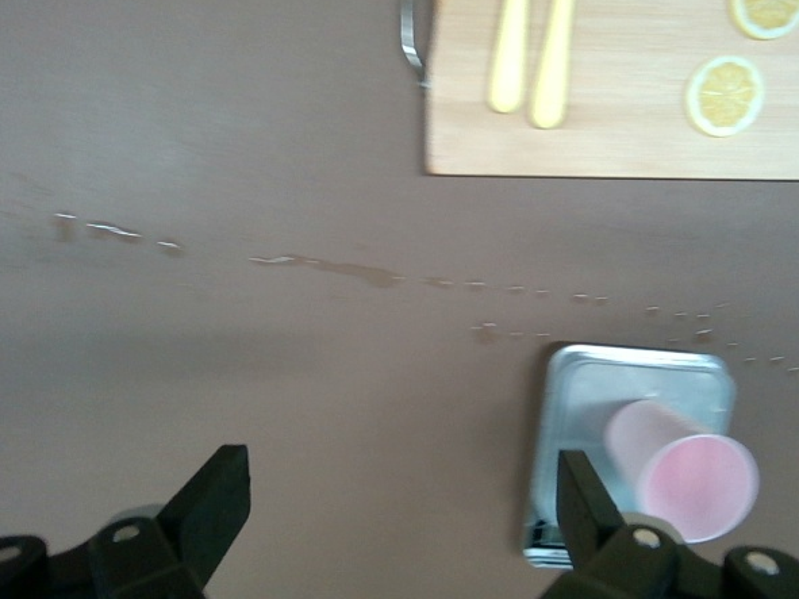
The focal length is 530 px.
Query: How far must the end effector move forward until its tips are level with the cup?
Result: 0.171 metres
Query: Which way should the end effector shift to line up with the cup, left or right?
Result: Right
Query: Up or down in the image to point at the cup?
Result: Down
